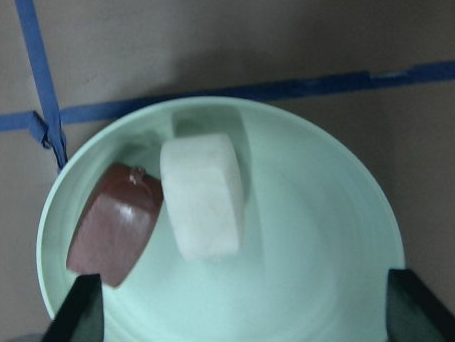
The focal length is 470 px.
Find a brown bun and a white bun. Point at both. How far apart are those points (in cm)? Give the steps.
Brown bun: at (115, 224), depth ≈ 24.3 cm
White bun: at (202, 197), depth ≈ 22.7 cm
Offset across the image ≈ 4.8 cm
Depth offset = 24.3 - 22.7 = 1.6 cm
Total distance = √(offset across the image² + depth offset²) = √(4.8² + 1.6²) = 5.1 cm
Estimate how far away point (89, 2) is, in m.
0.254
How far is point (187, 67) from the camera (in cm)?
26.1
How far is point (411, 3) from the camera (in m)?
0.240
